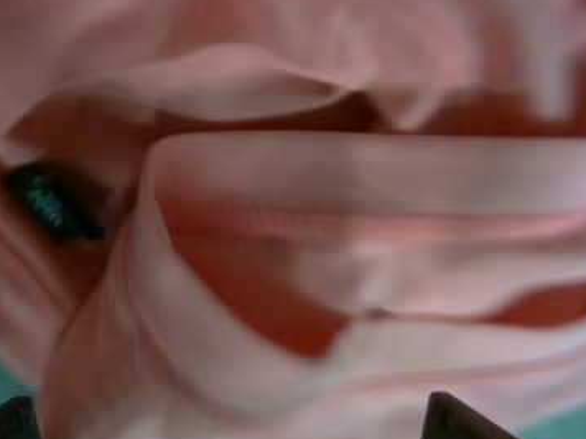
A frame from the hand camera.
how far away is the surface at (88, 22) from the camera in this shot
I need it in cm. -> 7.6 centimetres
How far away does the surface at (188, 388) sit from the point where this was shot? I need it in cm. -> 8.4 centimetres
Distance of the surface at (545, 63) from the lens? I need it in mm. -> 104 millimetres
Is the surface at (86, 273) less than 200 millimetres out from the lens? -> yes
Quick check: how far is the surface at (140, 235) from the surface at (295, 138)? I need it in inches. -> 1.3 inches
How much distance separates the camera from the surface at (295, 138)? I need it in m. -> 0.099 metres
